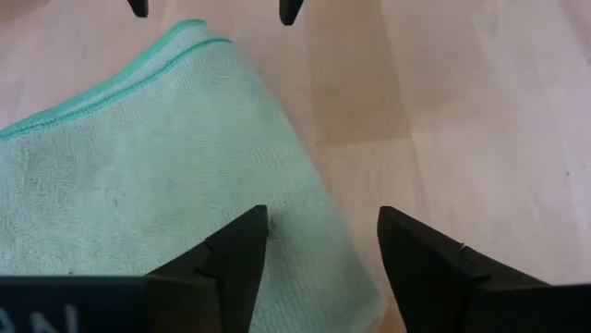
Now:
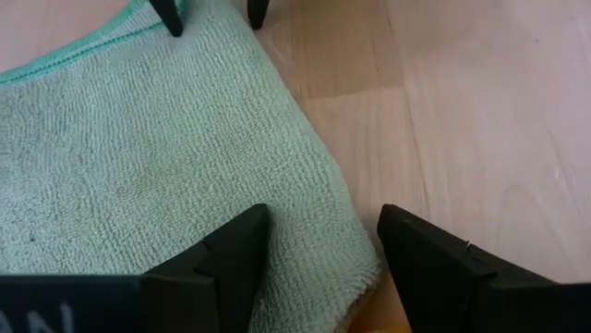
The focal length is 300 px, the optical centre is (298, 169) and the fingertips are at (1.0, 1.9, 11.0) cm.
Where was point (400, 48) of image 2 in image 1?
[405, 101]
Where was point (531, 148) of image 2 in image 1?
[514, 195]
